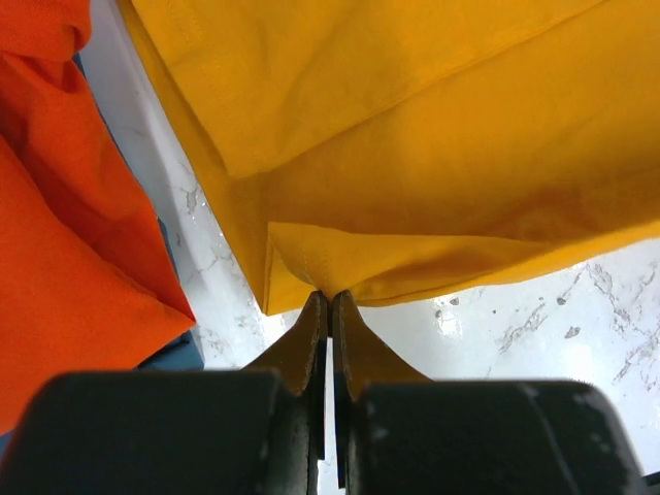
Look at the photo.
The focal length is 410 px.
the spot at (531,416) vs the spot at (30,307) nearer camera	spot at (531,416)
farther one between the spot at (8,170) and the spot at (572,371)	spot at (572,371)
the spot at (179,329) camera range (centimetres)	18.3
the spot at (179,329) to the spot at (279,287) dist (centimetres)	5.3
